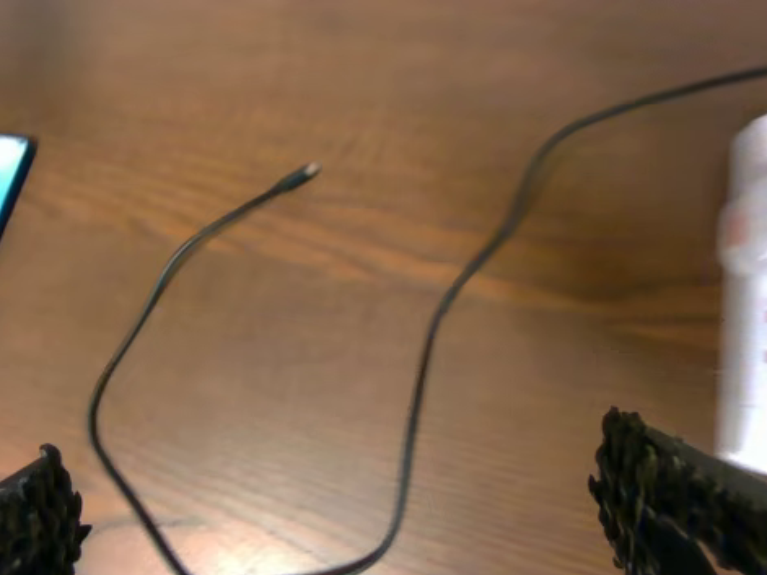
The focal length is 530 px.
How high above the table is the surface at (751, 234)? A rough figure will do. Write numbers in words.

Forty-eight millimetres.

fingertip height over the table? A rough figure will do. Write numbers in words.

Two hundred forty-three millimetres.

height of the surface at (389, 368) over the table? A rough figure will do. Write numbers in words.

Zero millimetres.

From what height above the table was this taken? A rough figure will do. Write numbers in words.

Three hundred forty-one millimetres.

